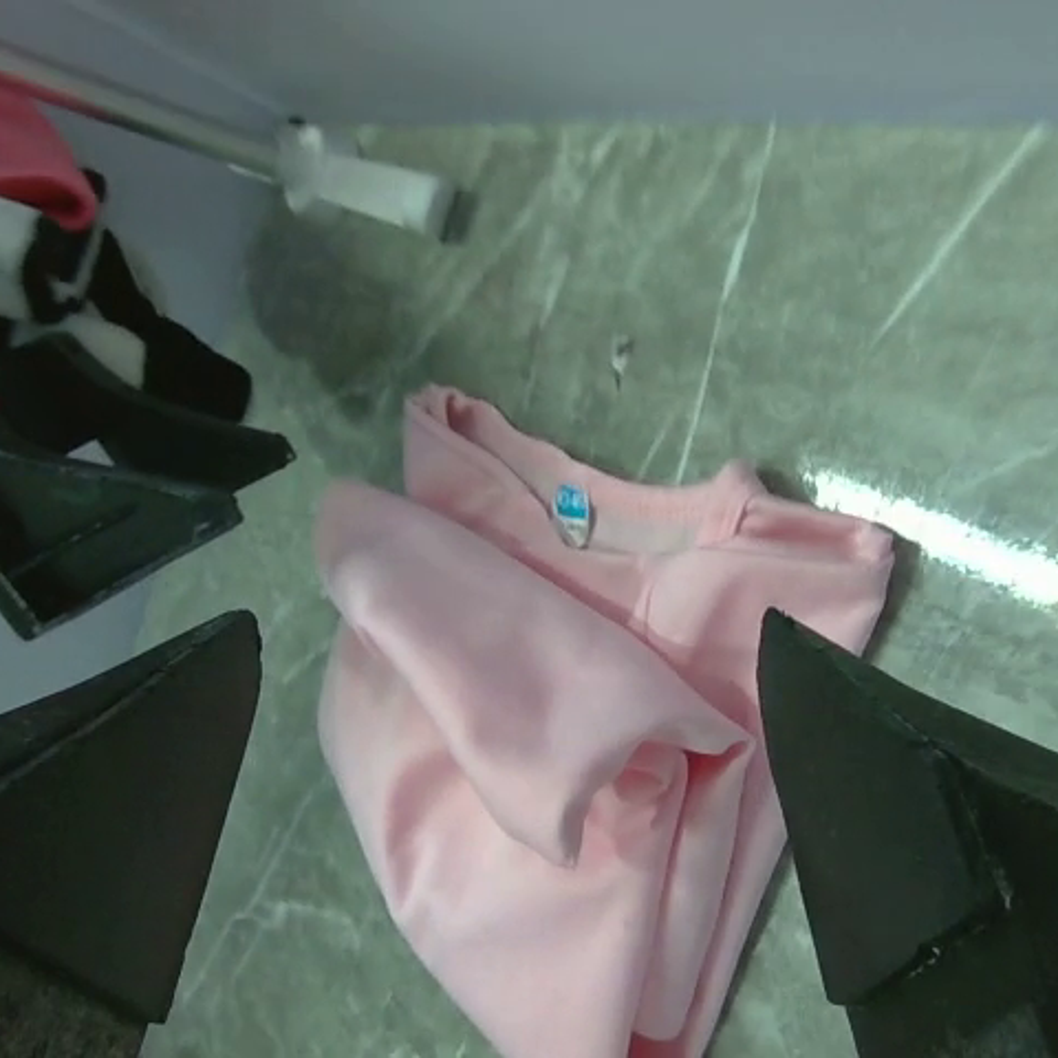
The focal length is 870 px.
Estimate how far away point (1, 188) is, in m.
0.35
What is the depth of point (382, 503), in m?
0.35
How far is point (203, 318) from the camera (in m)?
0.75
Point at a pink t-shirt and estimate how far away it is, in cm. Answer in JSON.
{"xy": [552, 730], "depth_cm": 24.1}
